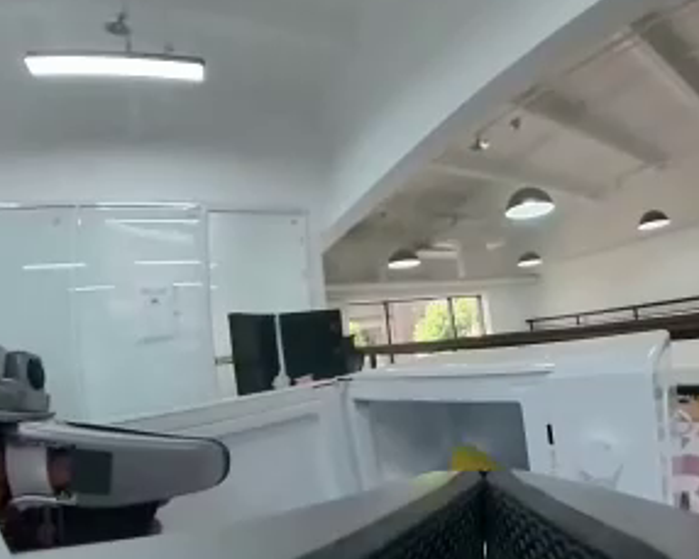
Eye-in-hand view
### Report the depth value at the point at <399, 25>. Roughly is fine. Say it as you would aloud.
Eight feet

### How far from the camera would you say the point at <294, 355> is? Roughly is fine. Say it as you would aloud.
Seven feet

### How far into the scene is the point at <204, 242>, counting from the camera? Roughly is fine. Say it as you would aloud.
Eleven feet

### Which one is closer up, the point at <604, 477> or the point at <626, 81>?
The point at <604, 477>

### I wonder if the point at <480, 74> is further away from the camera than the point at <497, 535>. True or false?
True

